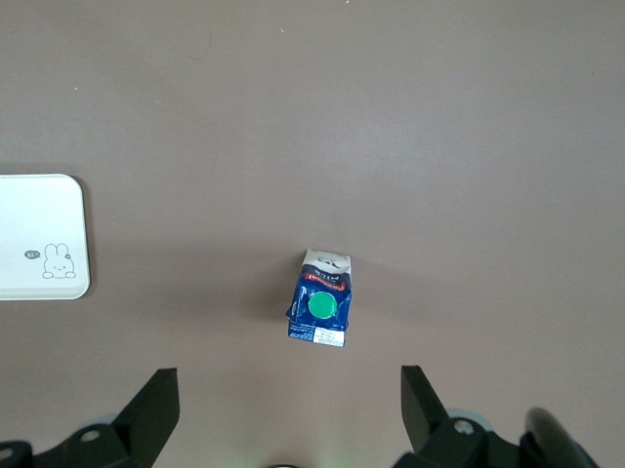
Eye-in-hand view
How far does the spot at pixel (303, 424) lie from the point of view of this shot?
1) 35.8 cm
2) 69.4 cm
2
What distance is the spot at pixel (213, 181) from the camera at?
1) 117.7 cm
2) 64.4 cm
2
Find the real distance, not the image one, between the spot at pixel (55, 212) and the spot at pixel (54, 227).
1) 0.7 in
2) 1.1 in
2
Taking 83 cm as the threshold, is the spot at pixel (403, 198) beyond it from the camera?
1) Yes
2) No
2
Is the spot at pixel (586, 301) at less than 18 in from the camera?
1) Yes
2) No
2
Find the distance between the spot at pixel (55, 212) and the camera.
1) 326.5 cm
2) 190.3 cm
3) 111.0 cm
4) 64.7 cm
4
